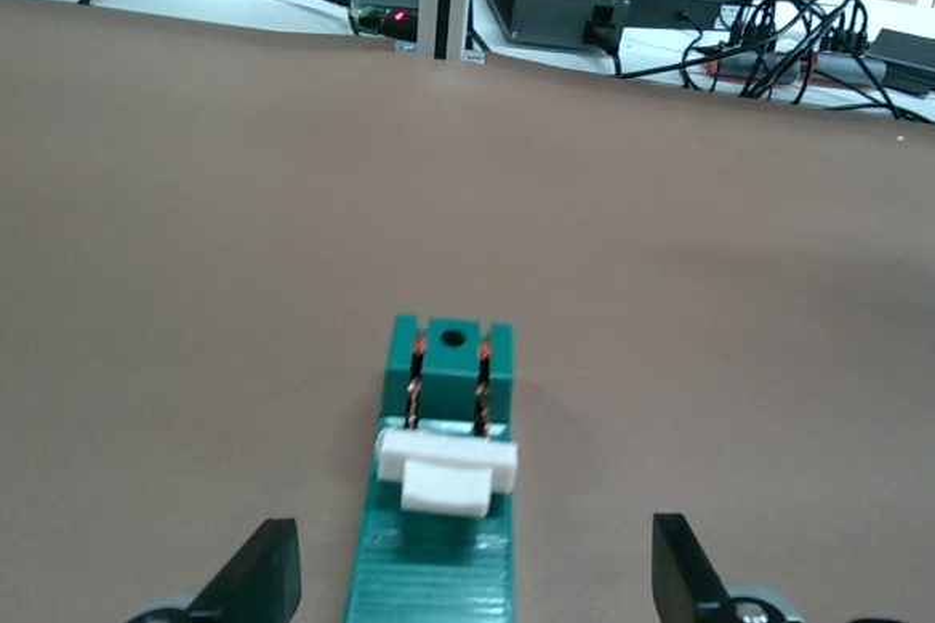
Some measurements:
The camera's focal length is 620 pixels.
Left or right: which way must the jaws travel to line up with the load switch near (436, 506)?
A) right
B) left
B)
